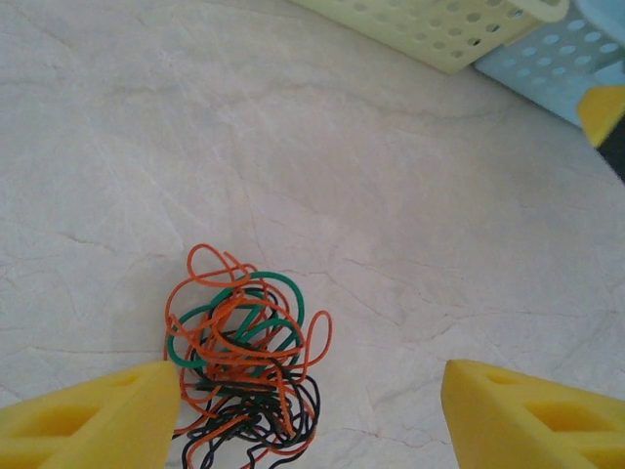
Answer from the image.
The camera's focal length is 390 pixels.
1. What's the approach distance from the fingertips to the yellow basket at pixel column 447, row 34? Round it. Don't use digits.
eight inches
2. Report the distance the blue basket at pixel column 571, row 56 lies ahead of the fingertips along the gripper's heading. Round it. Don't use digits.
eight inches
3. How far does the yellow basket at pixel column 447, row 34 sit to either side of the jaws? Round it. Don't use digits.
three inches right
